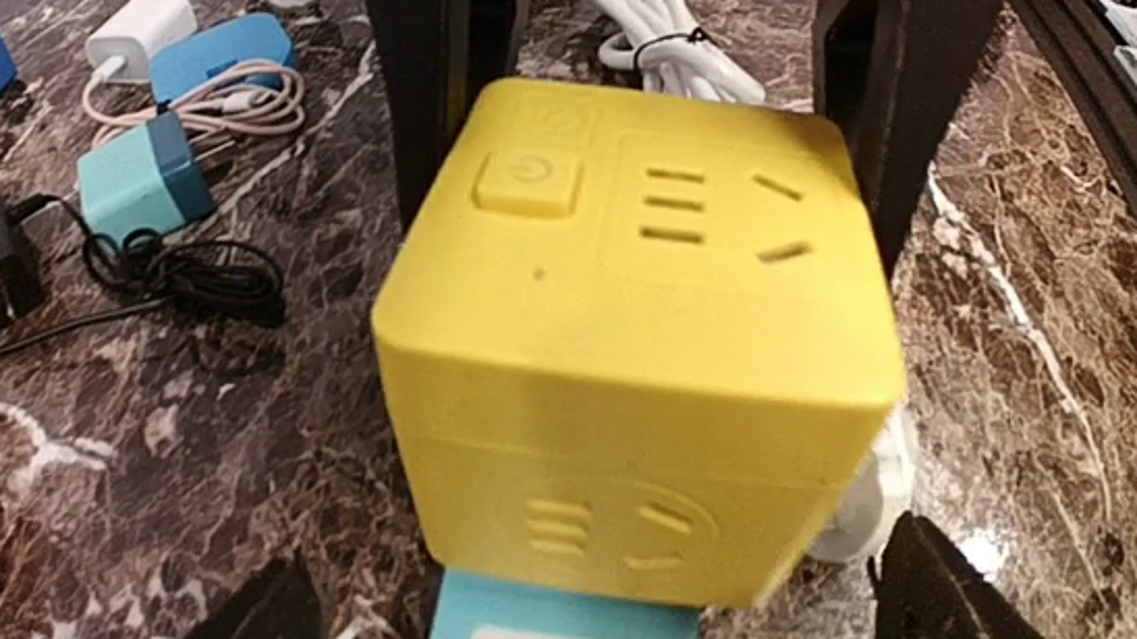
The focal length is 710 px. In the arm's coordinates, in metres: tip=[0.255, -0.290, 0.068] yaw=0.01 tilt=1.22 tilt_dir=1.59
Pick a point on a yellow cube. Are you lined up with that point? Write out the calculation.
Yellow cube: at (640, 353)
Going straight down, the gripper lands at: (562, 620)
Gap right in the picture ~ 0.009 m
Gap up in the picture ~ 0.014 m
Picture right, in the arm's axes = (cos(yaw), sin(yaw)) = (cos(0.01), sin(0.01)) = (1.000, 0.010)
Picture up, in the arm's axes = (-sin(yaw), cos(yaw)) = (-0.010, 1.000)
Move = gap right * picture right + gap up * picture up = 0.009 * (1.000, 0.010) + 0.014 * (-0.010, 1.000) = (0.009, 0.014) m
Goal = tip + move = (0.255, -0.290) + (0.009, 0.014) = (0.264, -0.276) m
Length of the move = sqrt(0.009**2 + 0.014**2) = 0.017 m
Lined up (within 0.02 m)? 0.017 < 0.02, so yes
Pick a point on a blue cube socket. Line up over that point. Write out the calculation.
Blue cube socket: at (142, 181)
Going straight down, the gripper lands at: (562, 620)
Gap right in the picture ~ -0.139 m
Gap up in the picture ~ 0.135 m
Picture right, in the arm's axes = (cos(yaw), sin(yaw)) = (cos(0.01), sin(0.01)) = (1.000, 0.010)
Picture up, in the arm's axes = (-sin(yaw), cos(yaw)) = (-0.010, 1.000)
Move = gap right * picture right + gap up * picture up = -0.139 * (1.000, 0.010) + 0.135 * (-0.010, 1.000) = (-0.140, 0.134) m
Goal = tip + move = (0.255, -0.290) + (-0.140, 0.134) = (0.115, -0.156) m
Length of the move = sqrt((-0.140)**2 + 0.134**2) = 0.194 m
Lined up to begin with (within 0.02 m)? 0.194 >= 0.02, so no
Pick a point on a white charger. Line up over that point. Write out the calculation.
White charger: at (152, 21)
Going straight down, the gripper lands at: (562, 620)
Gap right in the picture ~ -0.191 m
Gap up in the picture ~ 0.253 m
Picture right, in the arm's axes = (cos(yaw), sin(yaw)) = (cos(0.01), sin(0.01)) = (1.000, 0.010)
Picture up, in the arm's axes = (-sin(yaw), cos(yaw)) = (-0.010, 1.000)
Move = gap right * picture right + gap up * picture up = -0.191 * (1.000, 0.010) + 0.253 * (-0.010, 1.000) = (-0.194, 0.251) m
Goal = tip + move = (0.255, -0.290) + (-0.194, 0.251) = (0.061, -0.039) m
Length of the move = sqrt((-0.194)**2 + 0.251**2) = 0.317 m
Lined up to begin with (within 0.02 m)? 0.317 >= 0.02, so no
